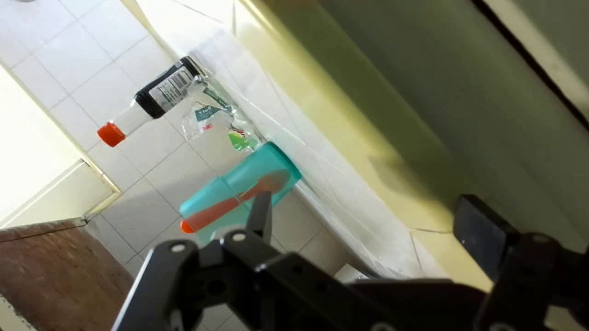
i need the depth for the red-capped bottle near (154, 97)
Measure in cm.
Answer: About 48.2 cm.
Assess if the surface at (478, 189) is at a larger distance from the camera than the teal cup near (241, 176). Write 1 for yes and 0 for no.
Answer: 0
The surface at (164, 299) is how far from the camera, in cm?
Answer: About 8.6 cm.
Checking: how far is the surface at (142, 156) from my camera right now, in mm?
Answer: About 690 mm.
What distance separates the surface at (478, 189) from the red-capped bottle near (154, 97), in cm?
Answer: About 44.2 cm.
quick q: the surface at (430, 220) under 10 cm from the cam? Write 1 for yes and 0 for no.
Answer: 0
